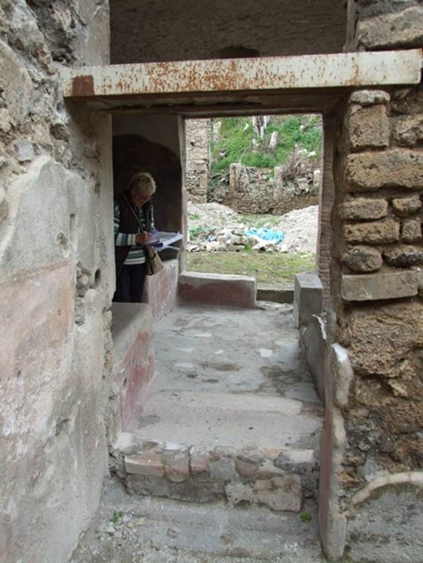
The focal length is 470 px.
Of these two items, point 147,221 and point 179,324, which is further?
point 179,324

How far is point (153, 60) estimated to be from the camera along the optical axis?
5.50 meters

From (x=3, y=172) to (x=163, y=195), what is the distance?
518cm

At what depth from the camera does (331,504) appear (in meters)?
2.23

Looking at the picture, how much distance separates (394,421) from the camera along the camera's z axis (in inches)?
84.7

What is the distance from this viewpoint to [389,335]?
2.07m

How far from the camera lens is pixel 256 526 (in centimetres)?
253

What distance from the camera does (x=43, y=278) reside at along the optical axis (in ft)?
6.06

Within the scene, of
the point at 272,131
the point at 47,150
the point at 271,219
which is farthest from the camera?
the point at 272,131

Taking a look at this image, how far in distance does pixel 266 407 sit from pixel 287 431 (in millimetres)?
388

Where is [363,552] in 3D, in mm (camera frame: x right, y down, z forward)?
(731, 1306, 2270)

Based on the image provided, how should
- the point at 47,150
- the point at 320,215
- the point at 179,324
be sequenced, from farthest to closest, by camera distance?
1. the point at 320,215
2. the point at 179,324
3. the point at 47,150

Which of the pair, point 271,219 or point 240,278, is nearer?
point 240,278

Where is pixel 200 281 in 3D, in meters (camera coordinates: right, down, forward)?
(-0.16, 0.00, 6.69)

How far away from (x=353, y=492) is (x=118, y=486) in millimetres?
1329

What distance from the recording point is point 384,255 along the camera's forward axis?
2035 millimetres

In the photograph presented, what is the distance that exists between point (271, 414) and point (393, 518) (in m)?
1.11

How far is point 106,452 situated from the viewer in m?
2.70

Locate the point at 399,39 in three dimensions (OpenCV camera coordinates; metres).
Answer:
(0.75, -0.97, 1.90)

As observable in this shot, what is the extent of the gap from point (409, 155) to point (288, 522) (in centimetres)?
196

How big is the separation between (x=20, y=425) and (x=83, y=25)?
71.7 inches

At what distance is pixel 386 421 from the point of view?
216 centimetres
